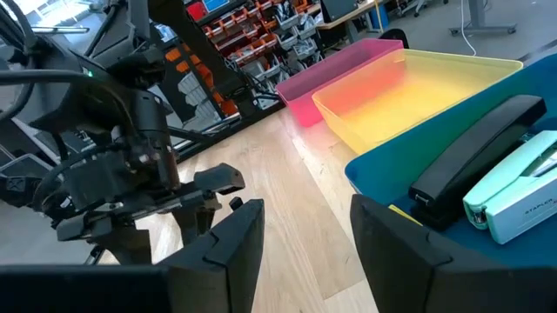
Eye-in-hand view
**Question:** If y counts upward from the bottom of the image, does max(y of the black stapler at pixel x=488, y=142, y of the mint stapler at pixel x=511, y=200) equal the y of the black stapler at pixel x=488, y=142?
**Answer:** yes

**Question:** If the goal is to get the black stapler at pixel x=488, y=142 farther from the photo's vertical midline, should I tap its left or right side?
**Answer:** left

**Question:** Which of the mint stapler at pixel x=511, y=200 or the black stapler at pixel x=488, y=142 would a wiper moving upward from the image's bottom border reach sooner?
**Answer:** the mint stapler

**Question:** With col = 1 - int(2 * x / width), which index would the mint stapler at pixel x=511, y=200 get, column 1 or column 0?
**Answer:** column 0

